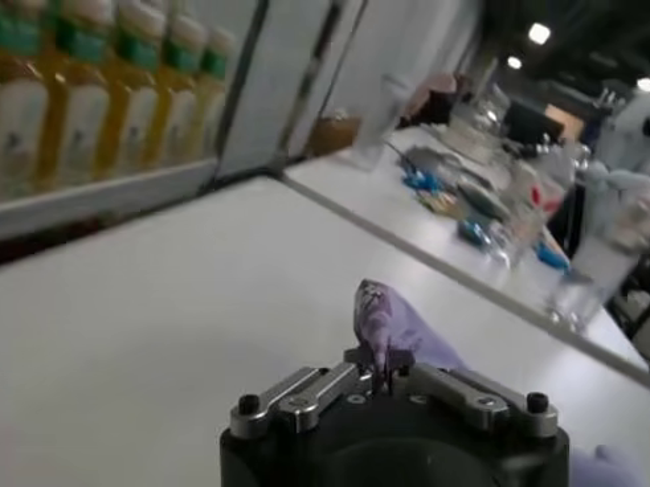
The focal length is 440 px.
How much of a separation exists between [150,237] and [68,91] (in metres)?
0.182

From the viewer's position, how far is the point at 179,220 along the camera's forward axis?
388mm

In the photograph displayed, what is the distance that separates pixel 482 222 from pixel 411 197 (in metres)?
0.159

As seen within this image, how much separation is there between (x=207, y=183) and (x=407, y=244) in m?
0.342

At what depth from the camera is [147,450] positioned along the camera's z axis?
201 mm

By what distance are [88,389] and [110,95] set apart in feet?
1.172

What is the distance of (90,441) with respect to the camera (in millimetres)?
194

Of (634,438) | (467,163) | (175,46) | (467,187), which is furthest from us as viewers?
(467,163)

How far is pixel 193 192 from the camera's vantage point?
69.2 cm

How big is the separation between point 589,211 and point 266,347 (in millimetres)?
2092

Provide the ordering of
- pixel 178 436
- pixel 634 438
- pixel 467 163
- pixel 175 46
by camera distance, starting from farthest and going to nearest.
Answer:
pixel 467 163
pixel 175 46
pixel 634 438
pixel 178 436

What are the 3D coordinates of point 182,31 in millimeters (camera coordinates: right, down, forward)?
(-174, -260, 548)

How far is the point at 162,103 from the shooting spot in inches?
21.53

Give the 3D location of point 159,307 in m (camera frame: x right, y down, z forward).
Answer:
(-0.105, 0.041, 0.285)

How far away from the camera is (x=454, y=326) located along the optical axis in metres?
0.435

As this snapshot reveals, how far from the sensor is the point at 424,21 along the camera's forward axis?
4.272m

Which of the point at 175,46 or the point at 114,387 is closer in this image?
the point at 114,387

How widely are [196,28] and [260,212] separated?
10.40 inches

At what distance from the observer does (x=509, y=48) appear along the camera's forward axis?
574.2 cm

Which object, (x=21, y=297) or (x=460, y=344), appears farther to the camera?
(x=460, y=344)

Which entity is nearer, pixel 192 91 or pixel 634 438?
pixel 634 438

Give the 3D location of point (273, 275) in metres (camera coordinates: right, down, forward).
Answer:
(-0.043, 0.028, 0.376)

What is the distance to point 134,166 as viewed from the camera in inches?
21.56
